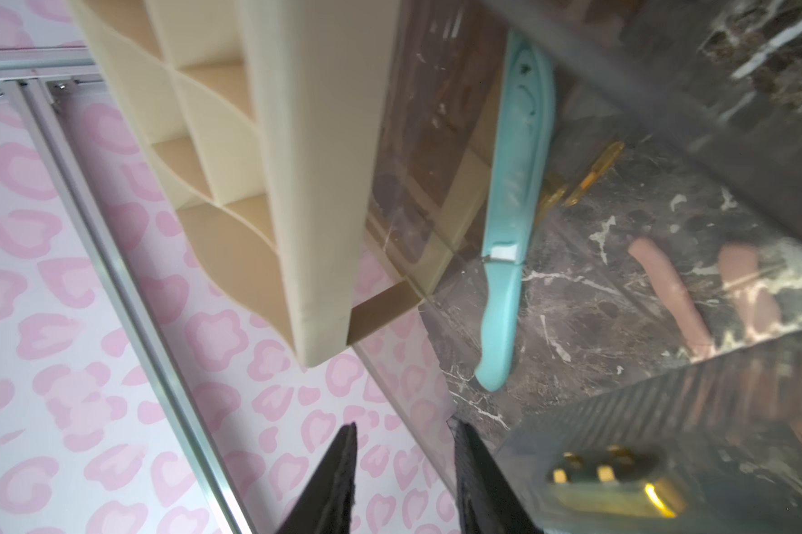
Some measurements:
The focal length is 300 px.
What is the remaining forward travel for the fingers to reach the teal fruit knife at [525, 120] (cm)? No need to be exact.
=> 6
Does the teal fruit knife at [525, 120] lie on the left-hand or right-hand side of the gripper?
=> right
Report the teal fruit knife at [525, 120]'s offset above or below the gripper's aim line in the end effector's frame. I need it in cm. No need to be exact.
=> 8 up
